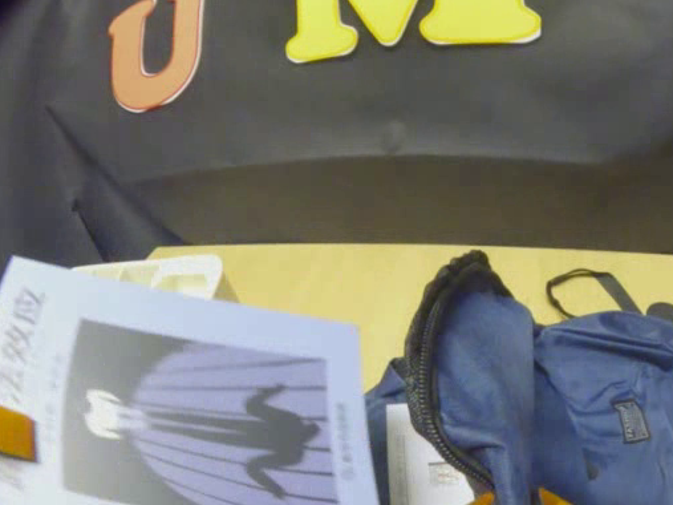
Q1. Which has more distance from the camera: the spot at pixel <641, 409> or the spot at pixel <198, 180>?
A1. The spot at pixel <198, 180>.

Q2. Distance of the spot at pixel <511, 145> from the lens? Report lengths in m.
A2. ~0.566 meters.

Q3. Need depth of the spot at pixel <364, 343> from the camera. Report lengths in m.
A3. ~0.581 meters.

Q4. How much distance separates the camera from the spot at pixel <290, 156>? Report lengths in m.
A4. ~0.750 meters.

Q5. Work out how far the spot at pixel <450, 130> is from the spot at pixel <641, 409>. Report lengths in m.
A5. ~0.484 meters.

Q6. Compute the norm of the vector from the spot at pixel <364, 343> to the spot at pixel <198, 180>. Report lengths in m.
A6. ~0.551 meters.

